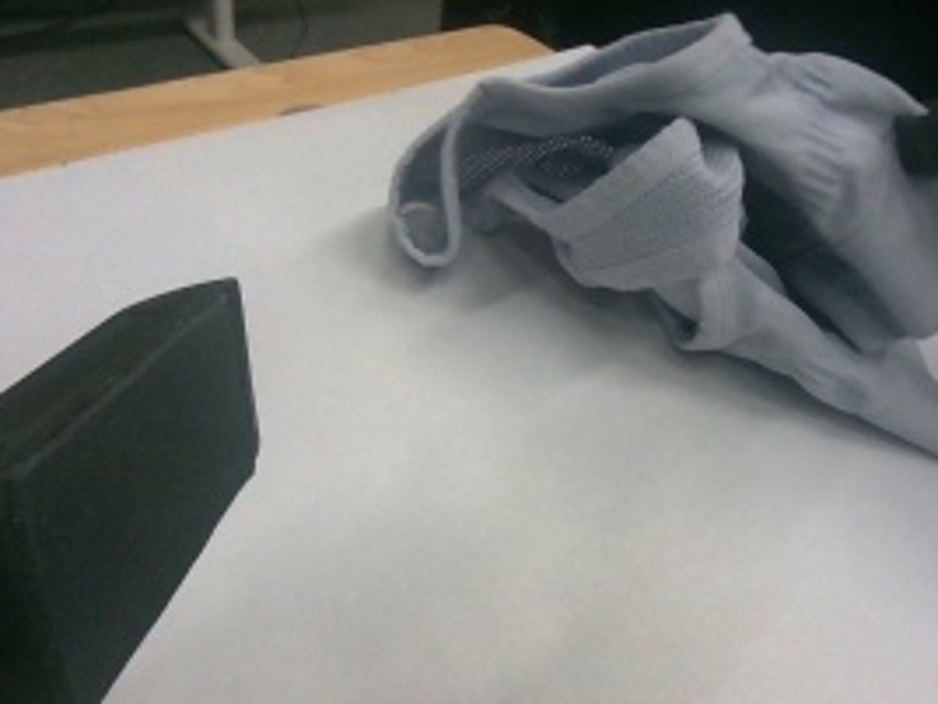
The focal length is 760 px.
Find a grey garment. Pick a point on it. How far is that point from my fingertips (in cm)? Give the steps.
Where the fingertips would meet: pixel (621, 336), depth: about 11.4 cm
Grey garment: pixel (687, 152), depth: about 26.9 cm
Ahead = object depth - fingertip depth = 26.9 - 11.4 = 15.5 cm
Right of the fingertips: about 3.7 cm
Down from the fingertips: about -5.5 cm
Total distance = sqrt(ahead^2 + right^2 + down^2) = sqrt(15.5^2 + 3.7^2 + (-5.5)^2) = 16.9 cm
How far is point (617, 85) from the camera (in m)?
0.287
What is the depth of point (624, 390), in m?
0.335
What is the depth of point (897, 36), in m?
0.845
